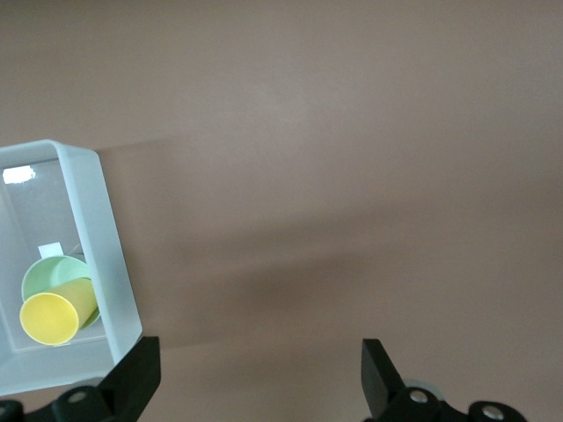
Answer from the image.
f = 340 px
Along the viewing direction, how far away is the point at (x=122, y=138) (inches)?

Depth: 20.0 in.

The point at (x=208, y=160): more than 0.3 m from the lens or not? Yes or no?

yes

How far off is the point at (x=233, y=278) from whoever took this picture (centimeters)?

Approximately 54.4 cm.

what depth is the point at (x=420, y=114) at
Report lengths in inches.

19.8 in.

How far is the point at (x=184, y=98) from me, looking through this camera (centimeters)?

49.8 cm from the camera.

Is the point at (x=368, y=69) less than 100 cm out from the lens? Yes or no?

yes

